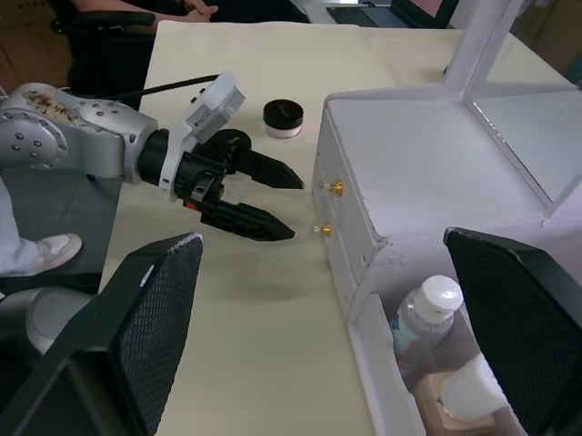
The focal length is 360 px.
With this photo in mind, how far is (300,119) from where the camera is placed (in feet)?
1.488

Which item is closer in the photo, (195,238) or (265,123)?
(195,238)

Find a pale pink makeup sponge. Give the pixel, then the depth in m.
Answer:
[283, 131], 0.450 m

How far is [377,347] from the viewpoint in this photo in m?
0.244

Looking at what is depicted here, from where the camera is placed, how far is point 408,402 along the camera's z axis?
205mm

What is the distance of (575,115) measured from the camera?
9.98 inches

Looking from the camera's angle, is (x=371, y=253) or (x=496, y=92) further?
(x=496, y=92)

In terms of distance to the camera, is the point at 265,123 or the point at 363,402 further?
the point at 265,123

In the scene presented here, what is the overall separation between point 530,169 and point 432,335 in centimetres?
14.1

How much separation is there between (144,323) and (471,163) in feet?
0.882

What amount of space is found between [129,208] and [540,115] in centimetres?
37.5

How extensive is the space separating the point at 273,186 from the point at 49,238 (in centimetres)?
106.8

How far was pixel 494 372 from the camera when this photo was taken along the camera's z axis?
0.266 feet

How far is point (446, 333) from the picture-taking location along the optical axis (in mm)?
209

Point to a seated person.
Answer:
[173,15]

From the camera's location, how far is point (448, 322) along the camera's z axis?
8.04 inches

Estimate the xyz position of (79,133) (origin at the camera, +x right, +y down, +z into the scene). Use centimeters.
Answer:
(-16.2, -6.2, 26.8)

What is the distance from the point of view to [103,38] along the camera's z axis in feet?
3.033

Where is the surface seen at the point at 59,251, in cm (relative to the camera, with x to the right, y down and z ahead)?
(-72.2, 11.4, 109.3)
